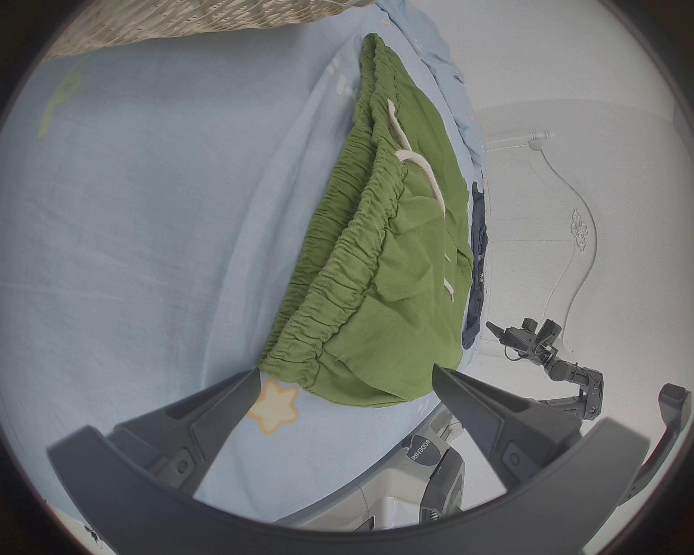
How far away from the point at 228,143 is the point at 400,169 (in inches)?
4.13

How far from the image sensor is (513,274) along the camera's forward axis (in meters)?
0.768

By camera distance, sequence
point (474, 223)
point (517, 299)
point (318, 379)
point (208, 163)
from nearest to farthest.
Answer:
point (208, 163), point (318, 379), point (474, 223), point (517, 299)

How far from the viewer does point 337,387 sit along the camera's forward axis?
0.109 meters

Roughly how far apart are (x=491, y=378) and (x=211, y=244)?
115.4 centimetres

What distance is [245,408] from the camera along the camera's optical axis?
0.229 ft

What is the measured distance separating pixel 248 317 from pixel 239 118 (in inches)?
3.96

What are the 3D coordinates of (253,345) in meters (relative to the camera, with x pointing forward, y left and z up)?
(0.085, 0.046, -0.034)

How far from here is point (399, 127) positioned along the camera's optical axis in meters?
0.121

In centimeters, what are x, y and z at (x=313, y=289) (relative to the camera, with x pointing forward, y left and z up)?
(9.1, 1.5, -0.6)

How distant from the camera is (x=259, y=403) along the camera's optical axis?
0.283 ft

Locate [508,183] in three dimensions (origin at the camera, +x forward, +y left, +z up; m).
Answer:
(0.827, -0.981, 0.568)

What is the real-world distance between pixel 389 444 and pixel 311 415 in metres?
0.196

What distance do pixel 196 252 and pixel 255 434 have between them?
4.08 inches

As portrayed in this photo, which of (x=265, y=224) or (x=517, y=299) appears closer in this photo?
(x=265, y=224)

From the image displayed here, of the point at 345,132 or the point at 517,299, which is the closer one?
the point at 345,132

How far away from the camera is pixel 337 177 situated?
0.348ft

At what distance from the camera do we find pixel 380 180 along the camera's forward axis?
103 millimetres

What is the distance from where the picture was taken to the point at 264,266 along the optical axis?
0.088m

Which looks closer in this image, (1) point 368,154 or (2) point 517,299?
(1) point 368,154

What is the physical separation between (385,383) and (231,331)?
4.26 inches

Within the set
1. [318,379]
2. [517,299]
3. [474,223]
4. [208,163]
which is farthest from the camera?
[517,299]

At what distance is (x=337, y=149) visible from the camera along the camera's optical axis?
0.379 feet
